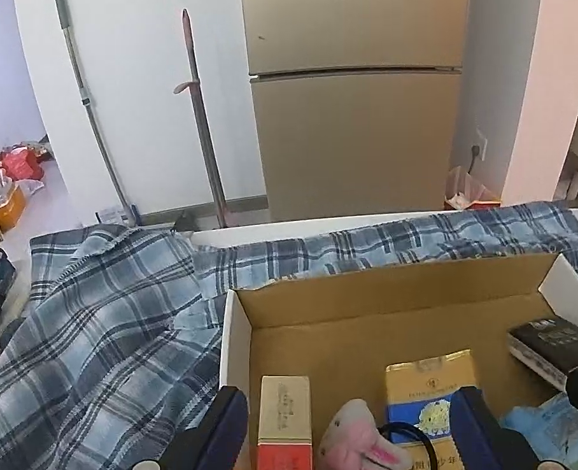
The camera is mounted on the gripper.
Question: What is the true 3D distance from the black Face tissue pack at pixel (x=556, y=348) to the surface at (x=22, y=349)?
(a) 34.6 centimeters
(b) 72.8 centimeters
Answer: (a) 34.6 centimeters

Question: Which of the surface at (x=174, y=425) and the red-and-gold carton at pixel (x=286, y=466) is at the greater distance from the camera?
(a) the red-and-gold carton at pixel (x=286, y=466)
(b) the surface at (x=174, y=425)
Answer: (b) the surface at (x=174, y=425)

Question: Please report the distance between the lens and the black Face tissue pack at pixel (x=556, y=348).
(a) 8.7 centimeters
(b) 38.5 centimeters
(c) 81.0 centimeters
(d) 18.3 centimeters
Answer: (d) 18.3 centimeters

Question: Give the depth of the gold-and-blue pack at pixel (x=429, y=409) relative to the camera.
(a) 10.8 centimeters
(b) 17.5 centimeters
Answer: (b) 17.5 centimeters

